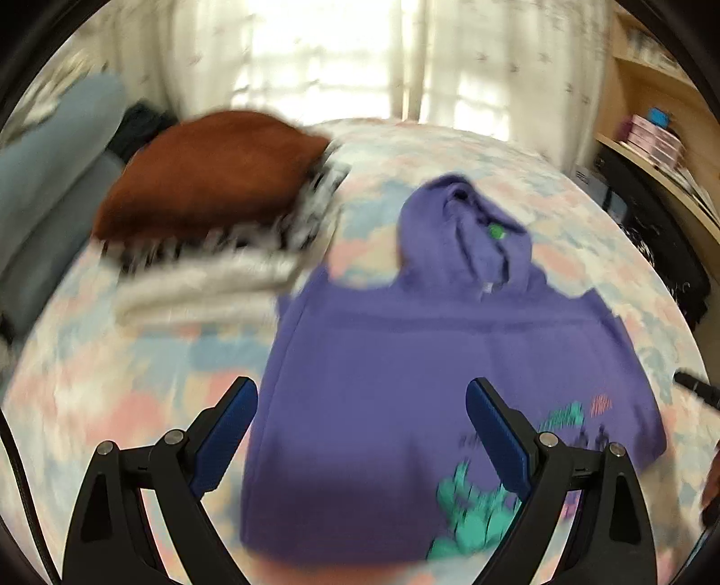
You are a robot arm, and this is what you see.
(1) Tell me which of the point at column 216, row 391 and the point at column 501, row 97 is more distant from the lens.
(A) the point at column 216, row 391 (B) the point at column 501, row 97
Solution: (B)
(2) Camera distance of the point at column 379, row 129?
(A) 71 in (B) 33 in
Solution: (B)
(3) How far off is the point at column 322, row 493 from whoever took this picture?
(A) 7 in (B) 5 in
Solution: (A)
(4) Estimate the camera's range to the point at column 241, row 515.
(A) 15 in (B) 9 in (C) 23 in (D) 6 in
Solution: (D)
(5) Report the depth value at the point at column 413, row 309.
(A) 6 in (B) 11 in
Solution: (B)
